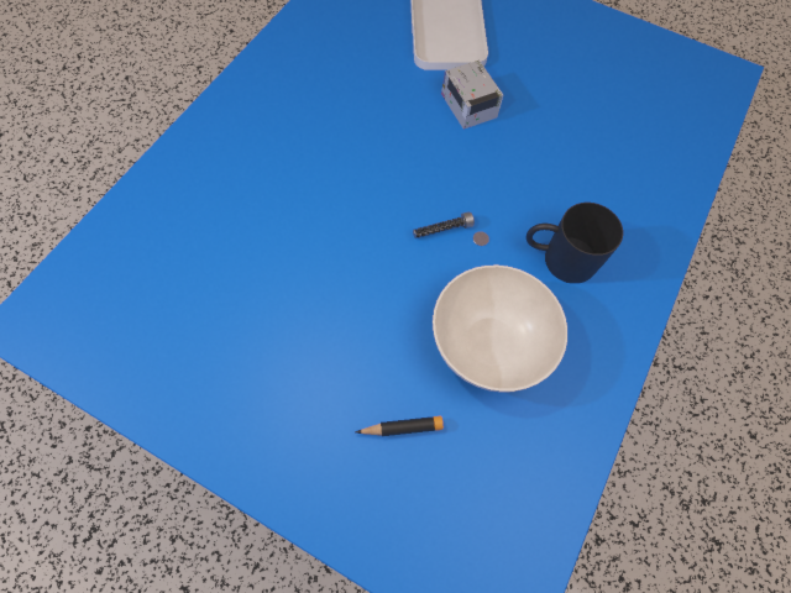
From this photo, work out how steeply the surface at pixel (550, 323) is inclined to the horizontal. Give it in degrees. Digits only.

64

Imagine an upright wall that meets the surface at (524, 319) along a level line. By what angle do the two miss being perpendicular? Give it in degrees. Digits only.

39

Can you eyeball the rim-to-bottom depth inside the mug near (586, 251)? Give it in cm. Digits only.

9.2

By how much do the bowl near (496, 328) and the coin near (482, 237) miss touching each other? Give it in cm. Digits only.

8.6

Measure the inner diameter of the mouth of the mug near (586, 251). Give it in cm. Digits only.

8.3

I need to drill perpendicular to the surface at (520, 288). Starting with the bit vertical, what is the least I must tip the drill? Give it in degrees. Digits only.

64

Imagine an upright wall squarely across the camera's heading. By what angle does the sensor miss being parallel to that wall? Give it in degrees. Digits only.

65

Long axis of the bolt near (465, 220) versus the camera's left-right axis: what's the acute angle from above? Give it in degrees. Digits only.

18

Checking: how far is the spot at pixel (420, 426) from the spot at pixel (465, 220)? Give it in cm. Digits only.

32.9

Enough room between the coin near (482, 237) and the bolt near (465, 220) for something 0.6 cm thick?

yes

